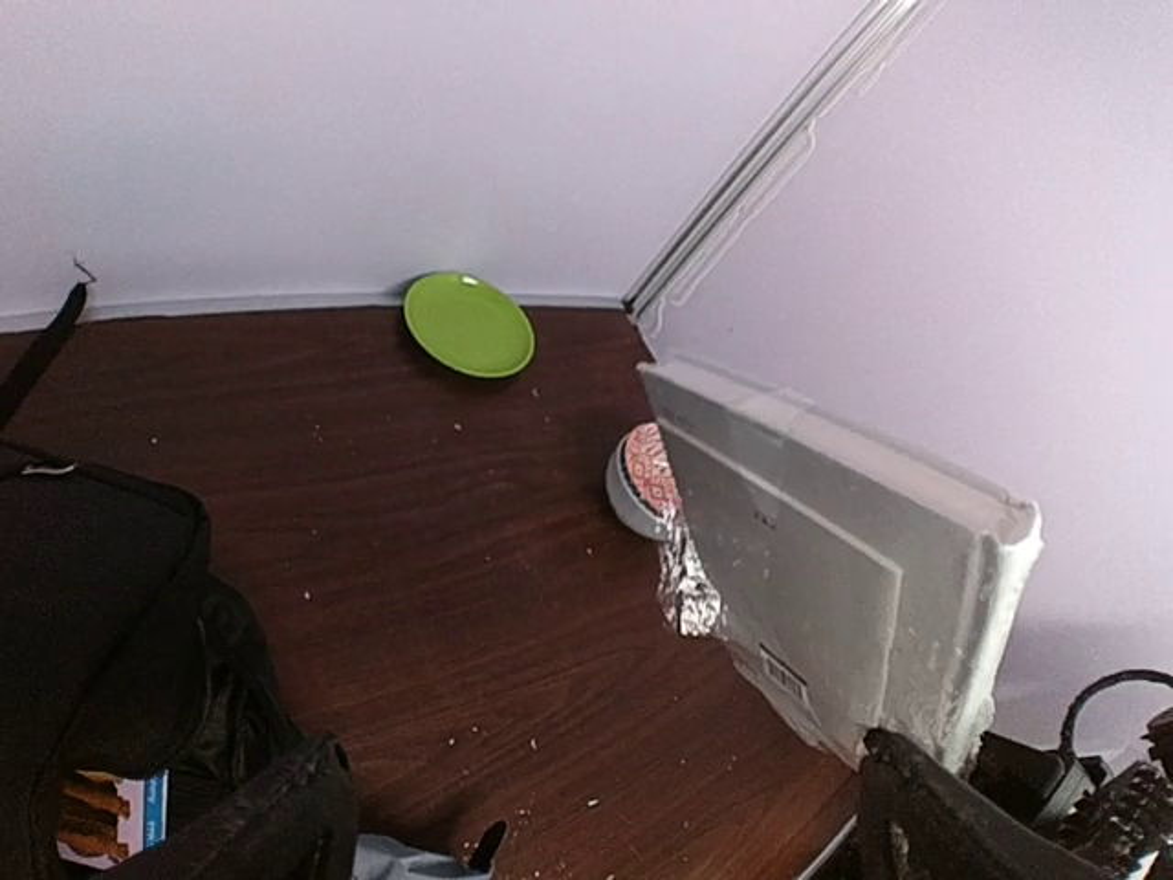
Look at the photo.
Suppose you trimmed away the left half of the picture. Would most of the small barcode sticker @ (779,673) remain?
yes
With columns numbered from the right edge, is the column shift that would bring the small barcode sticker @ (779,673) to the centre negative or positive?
positive
